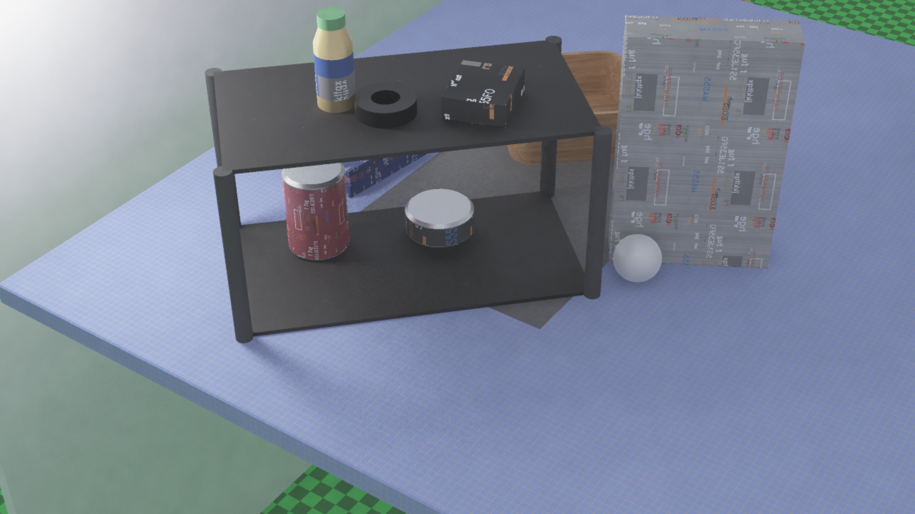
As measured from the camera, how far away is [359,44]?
2.180 m

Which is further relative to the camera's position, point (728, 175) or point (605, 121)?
point (605, 121)

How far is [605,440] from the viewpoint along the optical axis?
1.358 metres

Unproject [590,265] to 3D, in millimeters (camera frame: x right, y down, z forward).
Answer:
(151, 10, 1518)

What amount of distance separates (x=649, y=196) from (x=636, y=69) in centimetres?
16.7

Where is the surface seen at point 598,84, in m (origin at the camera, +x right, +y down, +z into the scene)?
(0.203, -0.248, 1.914)

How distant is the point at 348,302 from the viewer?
60.41 inches

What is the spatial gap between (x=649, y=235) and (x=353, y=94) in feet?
1.287

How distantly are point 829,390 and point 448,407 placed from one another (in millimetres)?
406

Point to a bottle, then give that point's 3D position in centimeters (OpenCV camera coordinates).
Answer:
(334,62), at (-13.1, -20.7, 141.7)

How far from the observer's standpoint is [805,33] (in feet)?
6.827

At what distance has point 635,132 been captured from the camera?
4.902 feet

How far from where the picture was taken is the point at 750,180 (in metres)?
1.519

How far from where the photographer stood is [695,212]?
155.1 centimetres

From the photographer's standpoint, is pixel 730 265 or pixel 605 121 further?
pixel 605 121

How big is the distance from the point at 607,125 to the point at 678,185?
9.88 inches

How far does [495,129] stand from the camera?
1424mm

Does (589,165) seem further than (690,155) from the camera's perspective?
Yes
